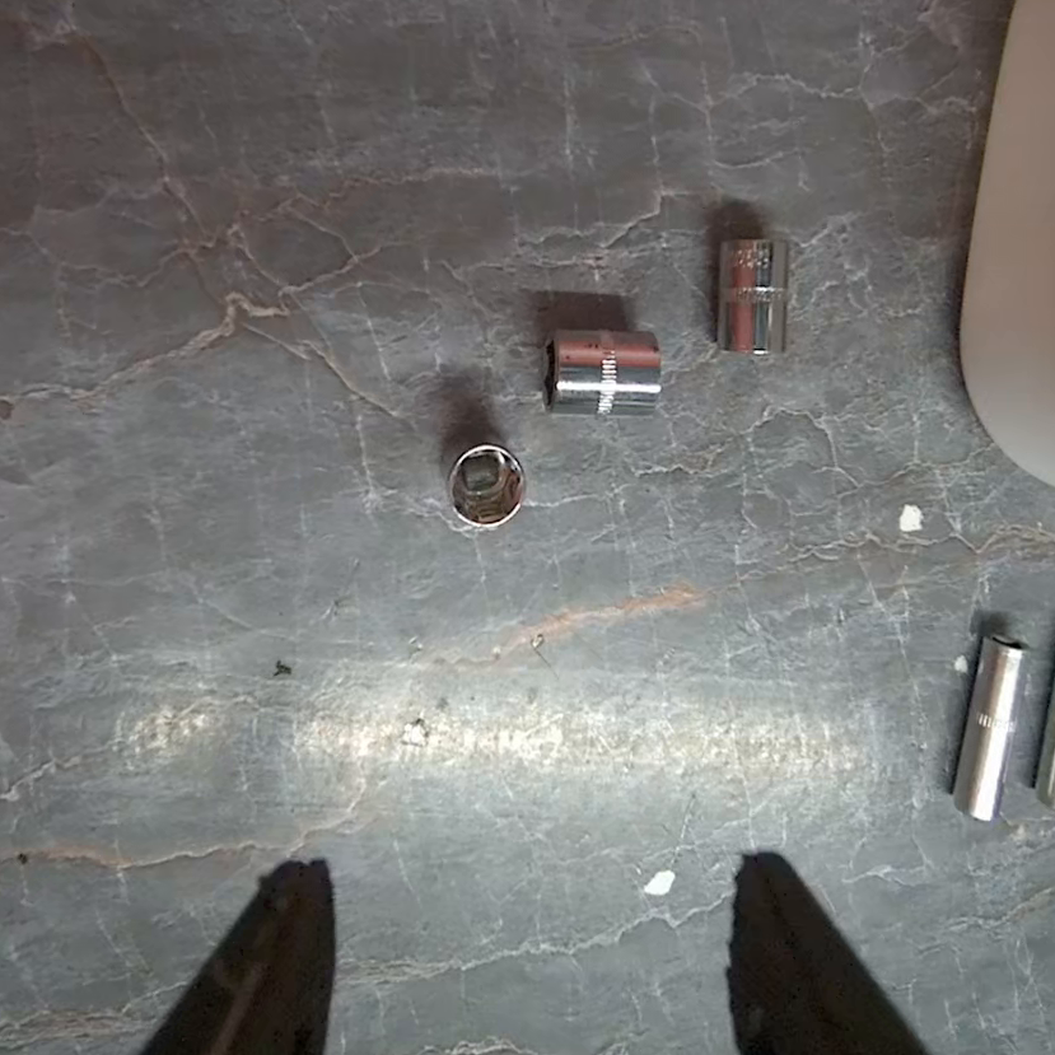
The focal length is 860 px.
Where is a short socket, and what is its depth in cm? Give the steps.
Position in the image: (601, 364)
Endpoints: (547, 373), (661, 373)
Span in the image = 661 - 547 = 114 px
True span ~ 2.7 cm
Depth = focal length * true span / span in the image = 860 * 2.7 / 114 = 20.4 cm
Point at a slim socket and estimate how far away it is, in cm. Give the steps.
Position in the image: (1000, 656)
Endpoints: (971, 816), (1007, 640)
Span in the image = sqrt((1007 - 971)**2 + (816 - 640)**2) = 180 px
True span ~ 4.8 cm
Depth = focal length * true span / span in the image = 860 * 4.8 / 180 = 22.9 cm
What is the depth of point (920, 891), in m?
0.251
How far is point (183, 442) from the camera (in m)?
0.205
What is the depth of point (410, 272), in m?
0.208
